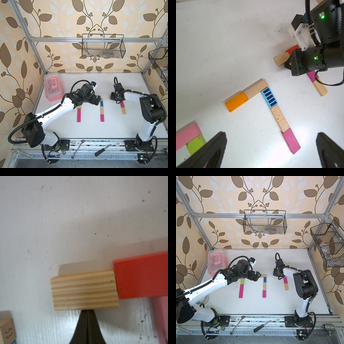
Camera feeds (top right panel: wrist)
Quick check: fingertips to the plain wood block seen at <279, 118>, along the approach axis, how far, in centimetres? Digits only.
14.1
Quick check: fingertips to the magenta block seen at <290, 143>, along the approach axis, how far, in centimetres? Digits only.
10.3
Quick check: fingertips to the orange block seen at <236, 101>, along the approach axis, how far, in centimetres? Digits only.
14.9
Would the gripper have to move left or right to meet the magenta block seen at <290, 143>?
right
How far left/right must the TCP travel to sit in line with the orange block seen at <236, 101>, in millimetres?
left 99
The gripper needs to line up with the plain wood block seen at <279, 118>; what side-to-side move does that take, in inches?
right 0.9
